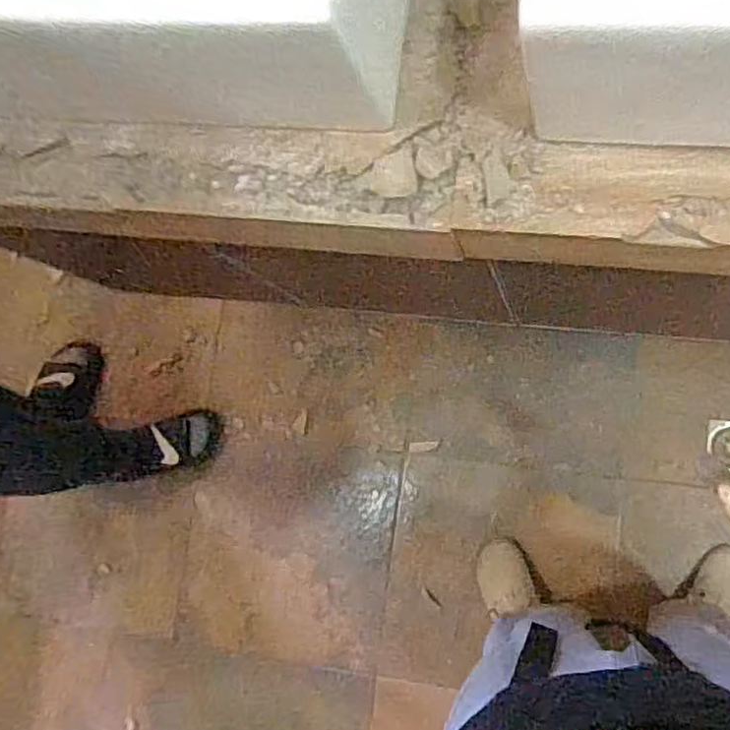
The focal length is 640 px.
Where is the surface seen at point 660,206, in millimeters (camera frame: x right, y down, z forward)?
(248, -133, 509)

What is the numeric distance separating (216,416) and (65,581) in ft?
1.852

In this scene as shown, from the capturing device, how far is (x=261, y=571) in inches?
59.32

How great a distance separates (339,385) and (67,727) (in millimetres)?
1032

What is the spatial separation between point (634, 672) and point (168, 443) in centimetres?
122.3

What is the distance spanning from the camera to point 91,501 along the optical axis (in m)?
1.649

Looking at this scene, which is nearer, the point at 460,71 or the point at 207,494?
the point at 460,71

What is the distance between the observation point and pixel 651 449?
1.225 meters

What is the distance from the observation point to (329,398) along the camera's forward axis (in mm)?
1462

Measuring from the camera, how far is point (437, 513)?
134.5 centimetres

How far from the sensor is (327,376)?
1467 millimetres

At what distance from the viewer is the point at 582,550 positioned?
1.246 meters

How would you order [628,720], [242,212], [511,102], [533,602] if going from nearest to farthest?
[628,720]
[511,102]
[242,212]
[533,602]

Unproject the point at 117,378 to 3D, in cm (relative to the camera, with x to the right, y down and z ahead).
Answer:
(-56.1, 3.7, 164.5)

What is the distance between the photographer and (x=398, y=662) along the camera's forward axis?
53.18 inches

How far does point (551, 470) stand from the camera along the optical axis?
4.214 feet

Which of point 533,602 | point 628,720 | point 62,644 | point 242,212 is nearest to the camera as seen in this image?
point 628,720

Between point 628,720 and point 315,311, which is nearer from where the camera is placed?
point 628,720

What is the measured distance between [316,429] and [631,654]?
1.007m

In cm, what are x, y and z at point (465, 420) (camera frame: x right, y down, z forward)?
(22.2, 12.1, 135.7)

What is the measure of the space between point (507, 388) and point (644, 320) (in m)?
0.315

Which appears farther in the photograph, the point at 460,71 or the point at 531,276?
the point at 531,276

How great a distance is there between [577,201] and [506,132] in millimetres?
89
